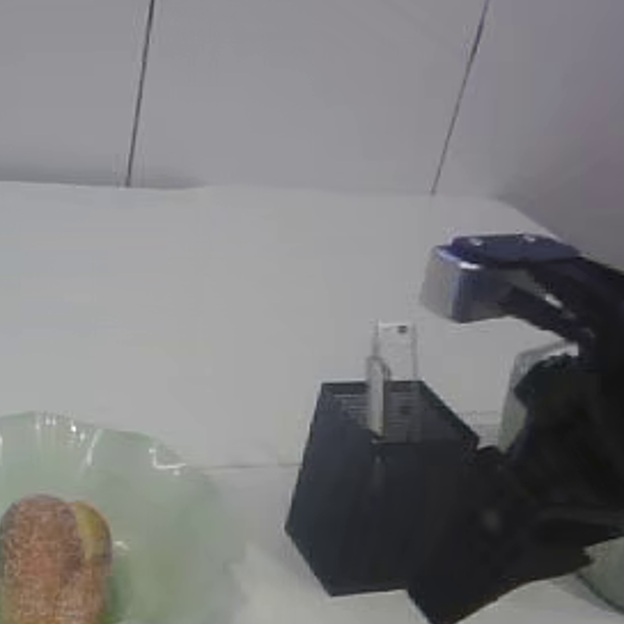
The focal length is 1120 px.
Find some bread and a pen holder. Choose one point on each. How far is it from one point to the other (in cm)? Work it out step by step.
Bread: pixel (53, 570), depth ~ 57.2 cm
Pen holder: pixel (368, 501), depth ~ 64.8 cm
Difference in the image plane ~ 17.6 cm
Depth difference = 64.8 - 57.2 = 7.6 cm
Total distance = sqrt(difference in the image plane**2 + depth difference**2) = sqrt(17.6**2 + 7.6**2) = 19.2 cm
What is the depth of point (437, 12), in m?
1.298
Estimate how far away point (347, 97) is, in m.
1.325
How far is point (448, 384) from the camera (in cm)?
96.8
